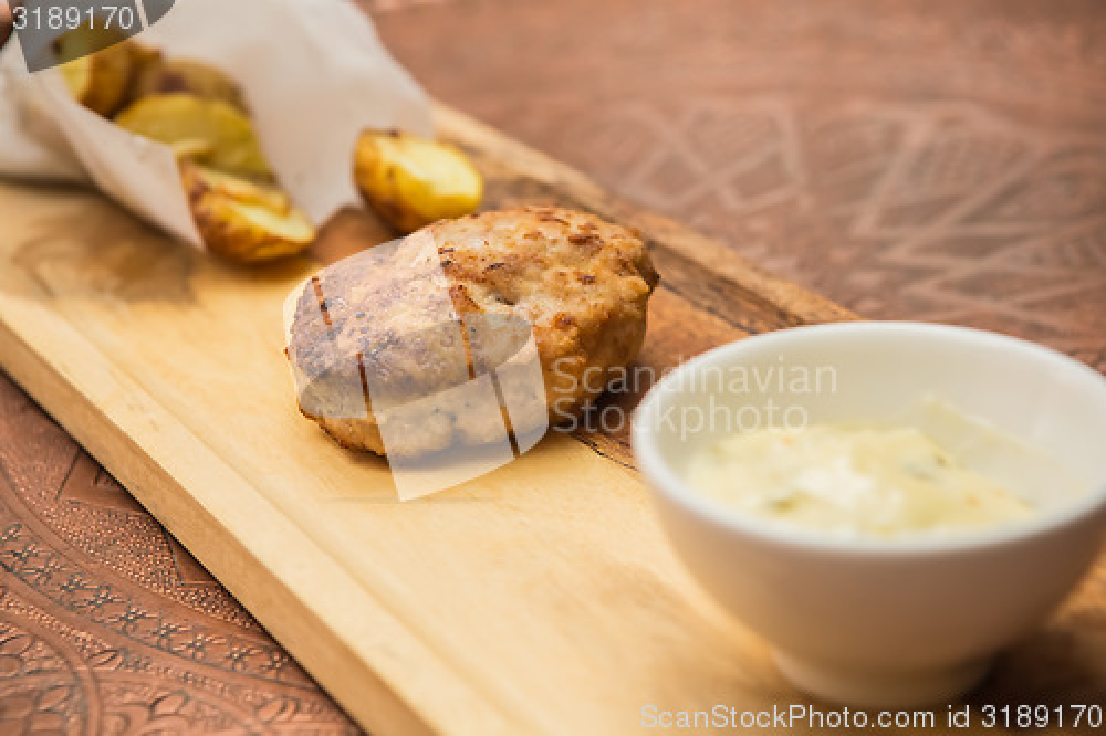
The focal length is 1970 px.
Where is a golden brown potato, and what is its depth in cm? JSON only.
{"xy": [200, 131], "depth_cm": 56.7}
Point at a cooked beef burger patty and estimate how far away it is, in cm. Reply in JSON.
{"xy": [483, 288], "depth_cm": 45.9}
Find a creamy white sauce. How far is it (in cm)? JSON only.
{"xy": [852, 482], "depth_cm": 36.8}
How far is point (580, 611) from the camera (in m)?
0.407
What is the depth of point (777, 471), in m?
0.377
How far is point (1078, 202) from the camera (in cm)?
58.4
